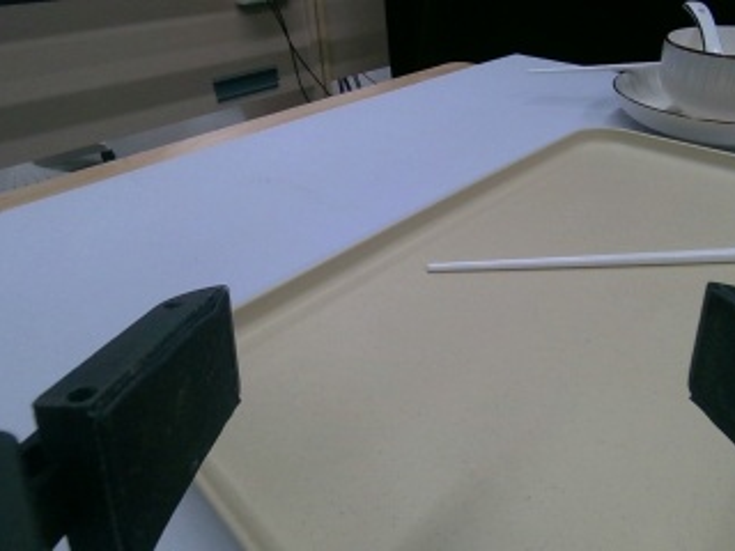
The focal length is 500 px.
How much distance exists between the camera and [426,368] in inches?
8.12

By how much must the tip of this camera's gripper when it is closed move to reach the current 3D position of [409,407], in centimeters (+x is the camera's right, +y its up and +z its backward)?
(-0.3, -4.3, -7.8)

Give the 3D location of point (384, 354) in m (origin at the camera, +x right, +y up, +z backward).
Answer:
(0.008, -0.034, -0.215)

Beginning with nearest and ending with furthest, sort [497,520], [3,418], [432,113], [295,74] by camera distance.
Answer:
1. [497,520]
2. [3,418]
3. [432,113]
4. [295,74]

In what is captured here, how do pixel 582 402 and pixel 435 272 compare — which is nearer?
pixel 582 402

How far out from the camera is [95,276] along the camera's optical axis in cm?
28.5

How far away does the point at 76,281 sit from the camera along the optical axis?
0.283 metres

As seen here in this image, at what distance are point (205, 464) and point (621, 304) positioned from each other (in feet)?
0.623

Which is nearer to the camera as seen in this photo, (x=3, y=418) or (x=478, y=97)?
(x=3, y=418)

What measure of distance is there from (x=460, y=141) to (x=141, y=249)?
25.3 centimetres

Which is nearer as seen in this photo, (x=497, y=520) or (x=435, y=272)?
(x=497, y=520)

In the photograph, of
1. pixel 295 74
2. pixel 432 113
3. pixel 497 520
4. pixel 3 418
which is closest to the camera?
pixel 497 520

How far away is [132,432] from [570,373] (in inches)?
6.84

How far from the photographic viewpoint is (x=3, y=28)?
1.233 metres

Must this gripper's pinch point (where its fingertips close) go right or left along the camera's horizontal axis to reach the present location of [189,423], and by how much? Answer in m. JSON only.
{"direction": "left", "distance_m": 0.046}

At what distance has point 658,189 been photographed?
0.313m

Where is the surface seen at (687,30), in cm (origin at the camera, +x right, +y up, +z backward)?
(27.1, 20.7, -39.7)

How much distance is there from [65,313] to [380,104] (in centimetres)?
35.0

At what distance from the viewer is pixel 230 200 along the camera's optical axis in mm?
350

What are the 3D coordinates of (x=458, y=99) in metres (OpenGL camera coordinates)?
(0.092, 0.178, -0.497)

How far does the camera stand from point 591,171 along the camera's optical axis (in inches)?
13.52

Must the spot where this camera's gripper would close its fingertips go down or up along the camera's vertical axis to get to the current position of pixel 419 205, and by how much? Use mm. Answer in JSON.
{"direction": "up", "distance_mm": 53}

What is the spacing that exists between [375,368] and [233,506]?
2.92 inches

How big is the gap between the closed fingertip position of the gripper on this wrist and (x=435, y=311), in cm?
12.3

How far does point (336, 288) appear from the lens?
0.256m

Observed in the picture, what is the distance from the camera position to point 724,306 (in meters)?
0.081

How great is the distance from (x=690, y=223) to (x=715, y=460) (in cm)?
16.8
